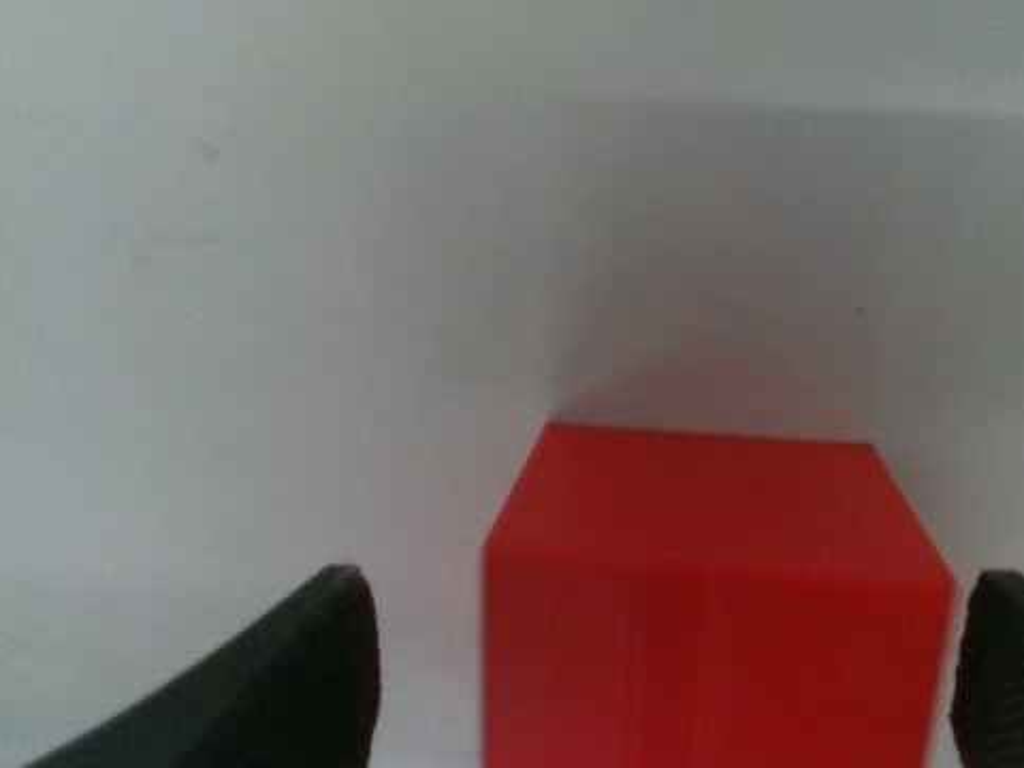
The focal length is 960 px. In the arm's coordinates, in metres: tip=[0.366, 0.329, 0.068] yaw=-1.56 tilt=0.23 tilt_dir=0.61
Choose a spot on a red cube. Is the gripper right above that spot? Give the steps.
Red cube: pixel (709, 592)
Spot straight below the gripper: (666, 642)
Offset right in the picture ≈ 0.005 m
Offset up in the picture ≈ 0.008 m
Picture right, in the arm's axes = (cos(yaw), sin(yaw)) = (cos(-1.56), sin(-1.56)) = (0.011, -1.000)
Picture up, in the arm's axes = (-sin(yaw), cos(yaw)) = (1.000, 0.011)
Move = offset right × picture right + offset up × picture up = 0.005 × (0.011, -1.000) + 0.008 × (1.000, 0.011) = (0.008, -0.005) m
Target = tip + move = (0.366, 0.329) + (0.008, -0.005) = (0.374, 0.324) m
Length of the move = √(0.008² + (-0.005)²) = 0.009 m
Lined up (within 0.02 m)? 0.009 < 0.02, so yes
